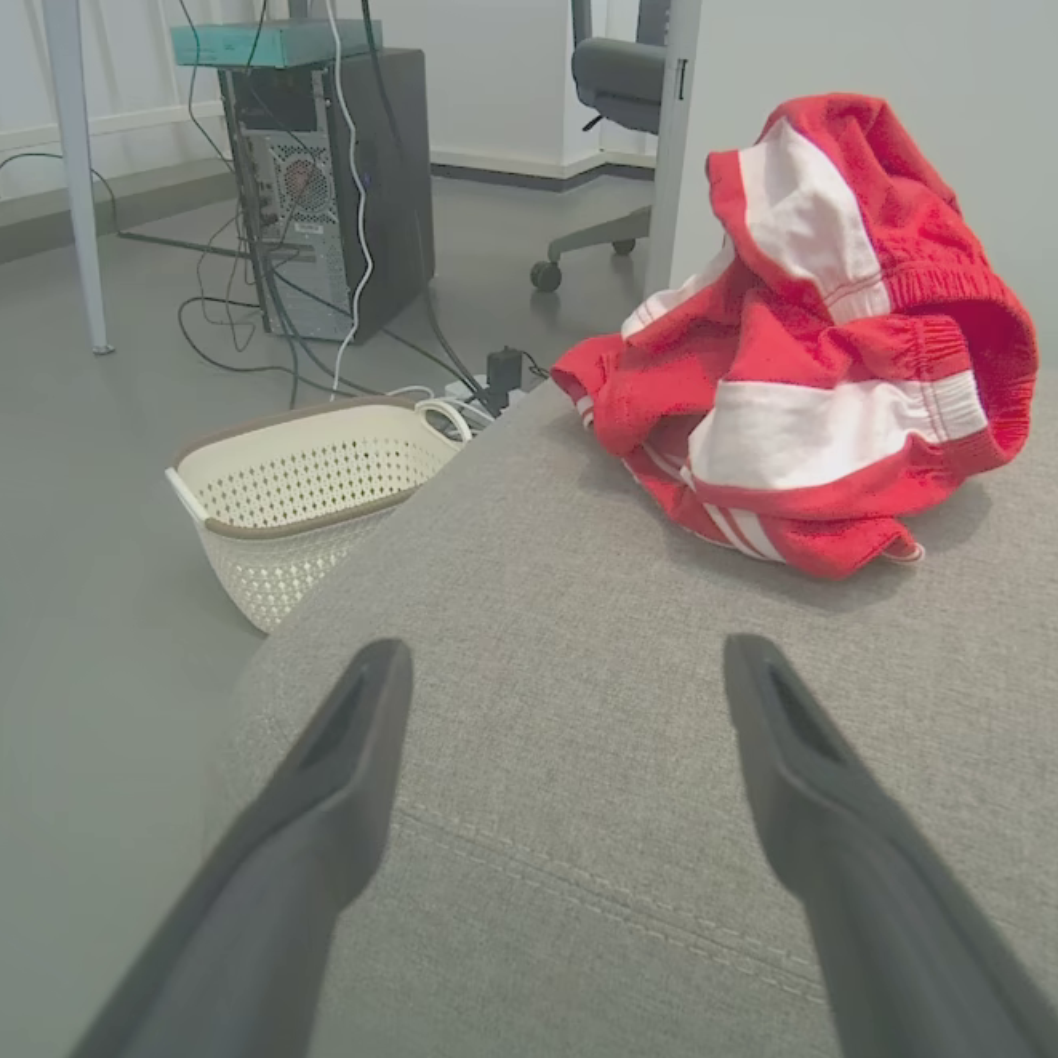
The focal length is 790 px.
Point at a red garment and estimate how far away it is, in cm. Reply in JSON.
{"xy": [805, 389], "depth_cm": 26.0}
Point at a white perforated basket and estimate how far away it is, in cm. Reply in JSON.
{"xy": [293, 482], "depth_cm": 92.0}
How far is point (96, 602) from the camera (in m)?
0.832
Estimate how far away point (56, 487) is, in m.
1.023
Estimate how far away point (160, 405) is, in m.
1.227
